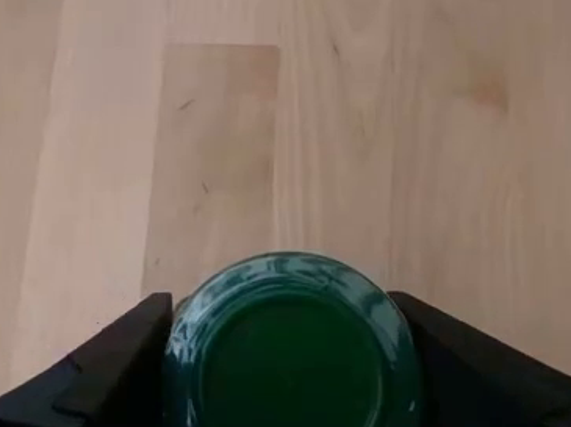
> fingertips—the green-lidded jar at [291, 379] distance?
2.9 cm
